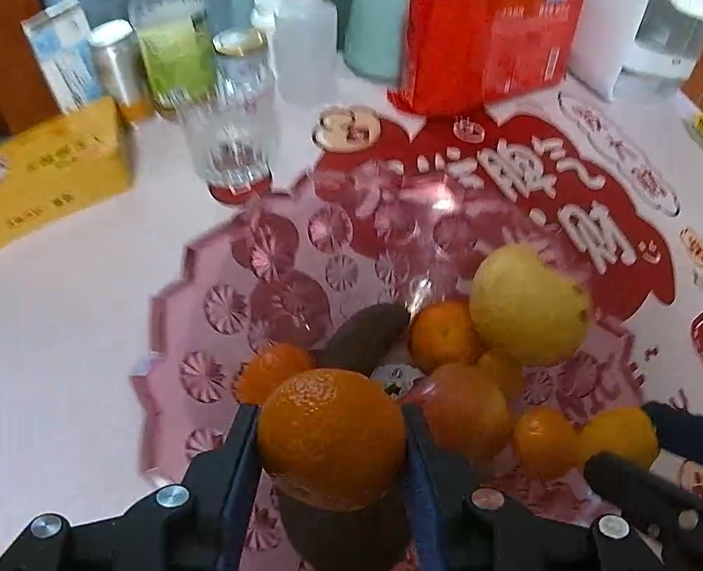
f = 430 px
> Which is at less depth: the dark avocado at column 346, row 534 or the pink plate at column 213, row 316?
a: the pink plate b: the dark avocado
b
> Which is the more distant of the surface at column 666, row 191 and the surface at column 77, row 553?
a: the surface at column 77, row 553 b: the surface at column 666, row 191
b
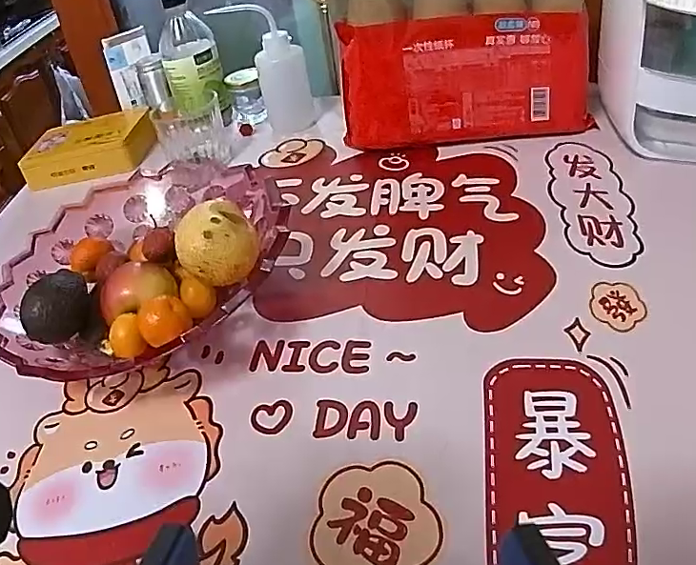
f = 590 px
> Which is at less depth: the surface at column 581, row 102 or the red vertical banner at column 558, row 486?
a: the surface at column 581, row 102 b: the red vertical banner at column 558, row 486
b
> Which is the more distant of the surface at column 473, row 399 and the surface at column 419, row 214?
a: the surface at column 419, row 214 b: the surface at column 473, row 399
a
